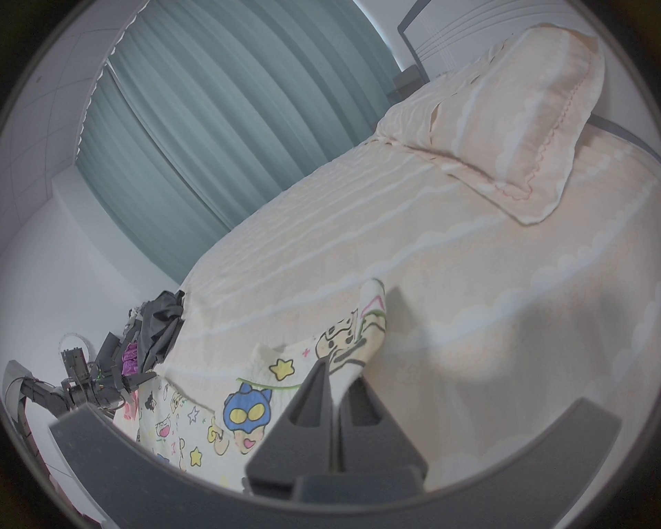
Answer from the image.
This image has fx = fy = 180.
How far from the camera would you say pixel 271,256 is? roughly 13.3 in
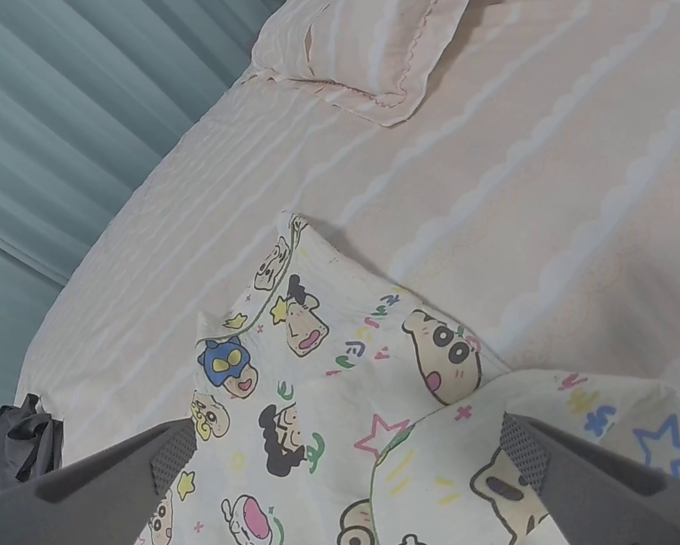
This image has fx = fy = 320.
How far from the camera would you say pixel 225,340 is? roughly 9.7 in
